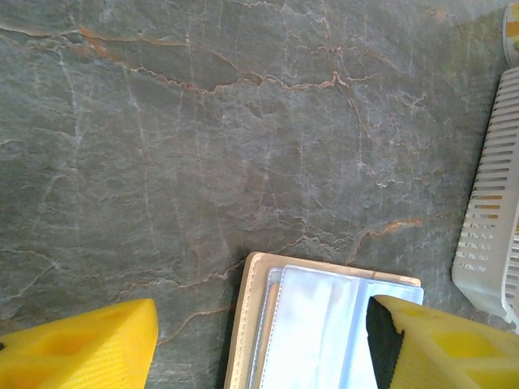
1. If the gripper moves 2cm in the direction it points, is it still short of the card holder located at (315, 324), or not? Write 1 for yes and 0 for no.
1
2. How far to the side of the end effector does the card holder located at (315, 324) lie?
2.8cm right
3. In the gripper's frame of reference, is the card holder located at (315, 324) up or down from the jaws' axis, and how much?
5.3cm down
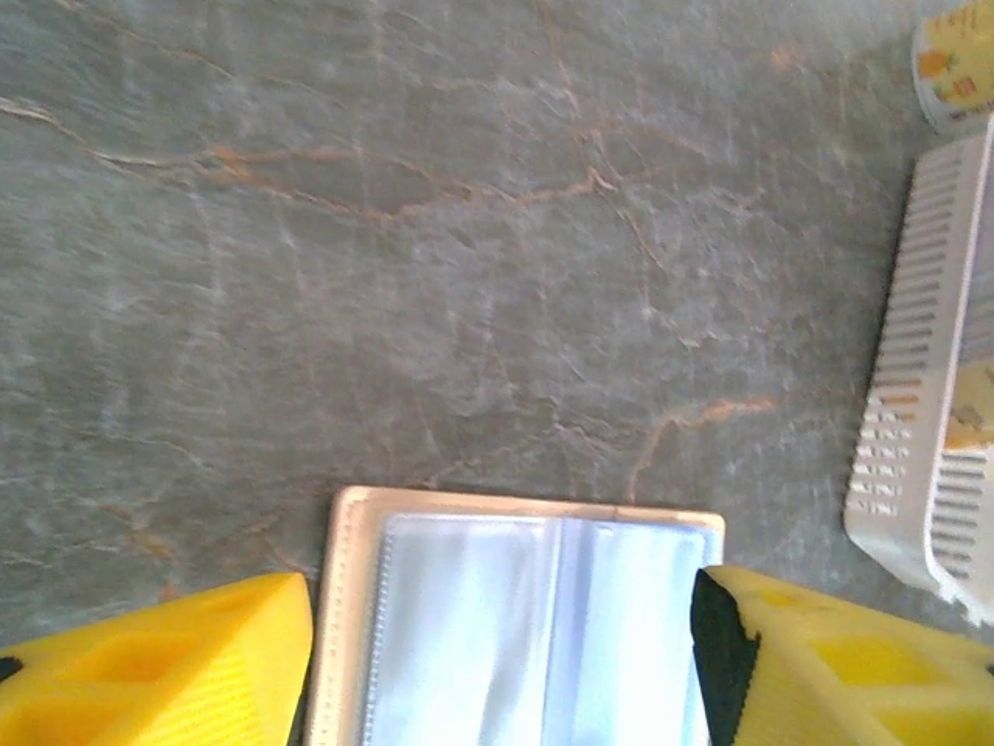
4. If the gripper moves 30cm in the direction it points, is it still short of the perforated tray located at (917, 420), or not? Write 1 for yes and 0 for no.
0
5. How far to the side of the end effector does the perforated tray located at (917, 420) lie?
20.1cm right
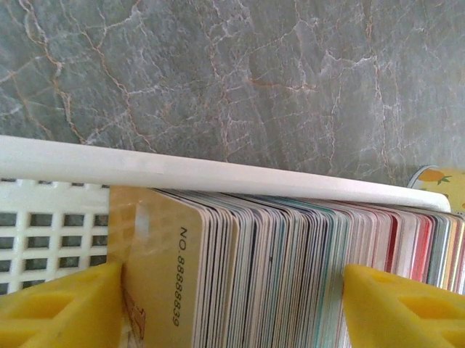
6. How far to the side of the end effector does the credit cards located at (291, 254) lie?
1.5cm right
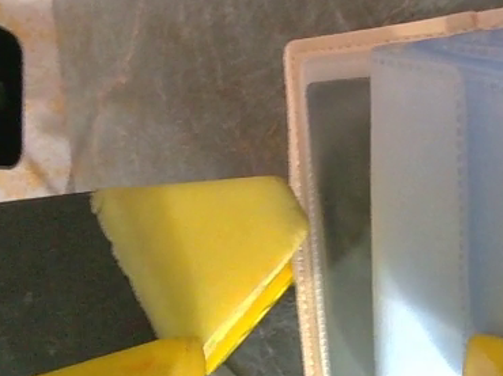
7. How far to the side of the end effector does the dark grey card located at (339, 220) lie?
0.2cm right
